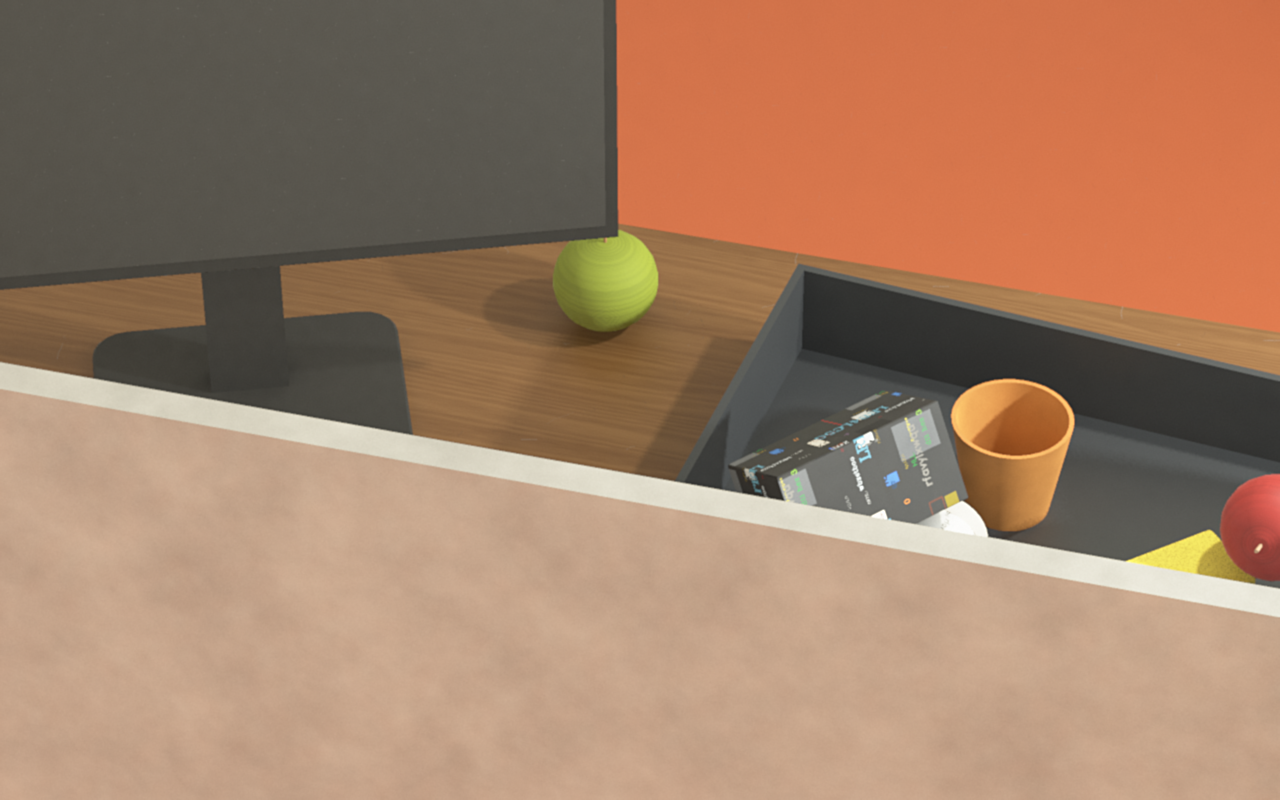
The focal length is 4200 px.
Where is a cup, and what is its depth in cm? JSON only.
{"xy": [1011, 450], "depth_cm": 290.6}
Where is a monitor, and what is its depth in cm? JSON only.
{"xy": [293, 167], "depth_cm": 285.0}
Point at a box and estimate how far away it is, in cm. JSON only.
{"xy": [862, 462], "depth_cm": 273.4}
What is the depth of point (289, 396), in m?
2.98
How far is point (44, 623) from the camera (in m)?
2.28
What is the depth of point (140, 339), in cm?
302.6
